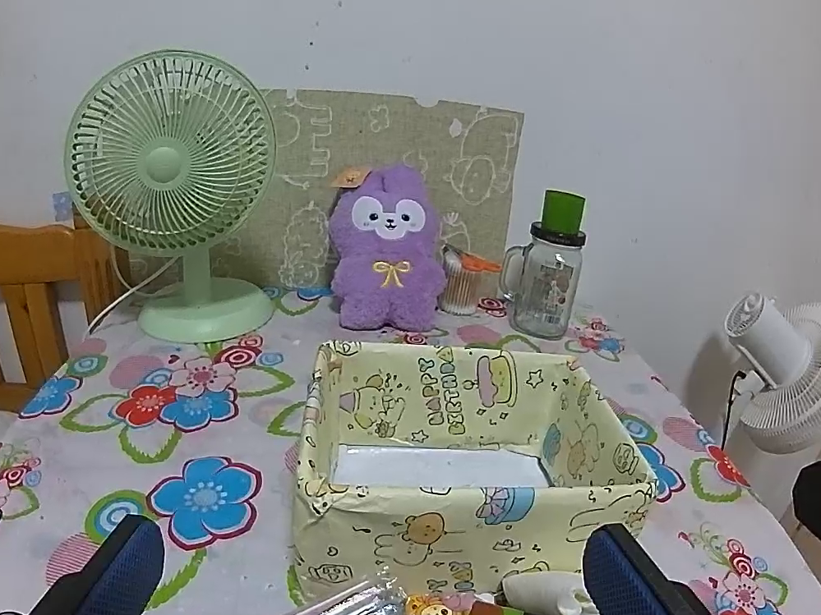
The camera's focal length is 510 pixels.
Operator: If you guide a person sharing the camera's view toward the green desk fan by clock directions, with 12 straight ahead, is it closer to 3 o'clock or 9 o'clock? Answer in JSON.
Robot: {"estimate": "9 o'clock"}
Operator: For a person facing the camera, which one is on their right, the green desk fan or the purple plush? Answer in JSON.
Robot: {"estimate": "the green desk fan"}
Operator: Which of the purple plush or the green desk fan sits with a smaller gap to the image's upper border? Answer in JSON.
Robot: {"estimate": "the green desk fan"}
